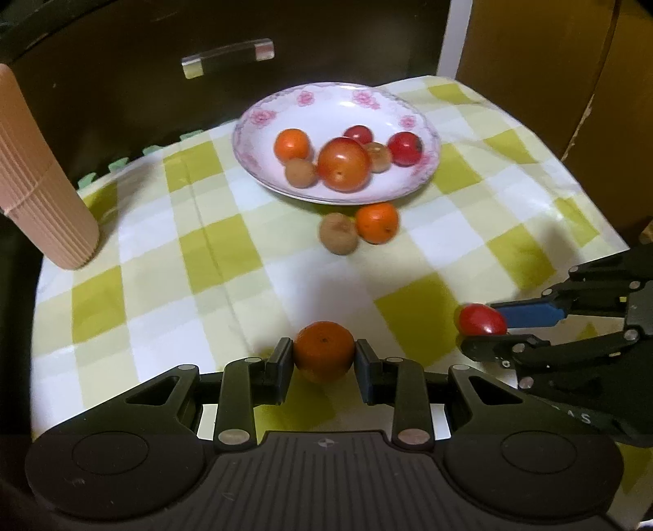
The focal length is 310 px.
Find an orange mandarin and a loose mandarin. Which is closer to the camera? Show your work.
Orange mandarin: pixel (325, 354), depth ~ 14.1 cm
Loose mandarin: pixel (376, 223), depth ~ 21.2 cm
Comparison: 14.1 < 21.2
Closer to the camera: orange mandarin
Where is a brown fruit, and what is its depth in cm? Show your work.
Location: (339, 233)
Edge pixels: (338, 213), (338, 255)
Apparent size = 255 - 213 = 42 px
Real size ~ 2.9 cm
Depth = focal length * real size / apparent size = 310 * 2.9 / 42 = 21.4 cm
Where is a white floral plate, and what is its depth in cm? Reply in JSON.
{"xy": [261, 123], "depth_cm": 27.1}
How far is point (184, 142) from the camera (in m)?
0.29
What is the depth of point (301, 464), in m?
0.05
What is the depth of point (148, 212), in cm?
24.1
